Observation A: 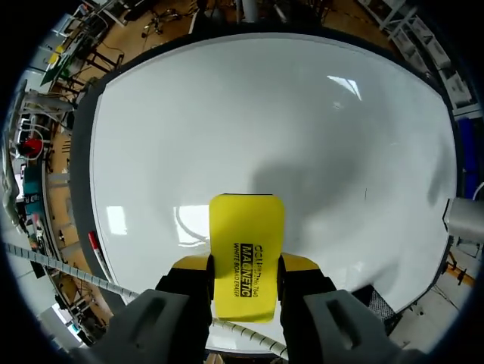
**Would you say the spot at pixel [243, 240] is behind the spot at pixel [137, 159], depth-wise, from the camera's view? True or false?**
False

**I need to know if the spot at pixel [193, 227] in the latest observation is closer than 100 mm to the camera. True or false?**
False

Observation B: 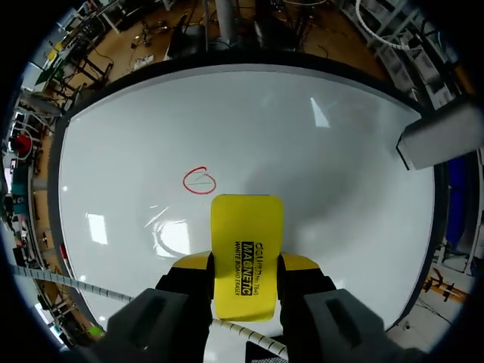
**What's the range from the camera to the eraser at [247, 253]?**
I'd say 92 mm.

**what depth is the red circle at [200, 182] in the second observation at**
That's 170 mm.

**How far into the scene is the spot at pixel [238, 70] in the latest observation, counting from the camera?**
Maybe 174 mm.

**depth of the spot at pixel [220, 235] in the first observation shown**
I'd estimate 92 mm.

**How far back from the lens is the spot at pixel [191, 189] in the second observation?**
Looks like 170 mm.

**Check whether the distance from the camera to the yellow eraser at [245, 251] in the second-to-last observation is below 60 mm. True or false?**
False

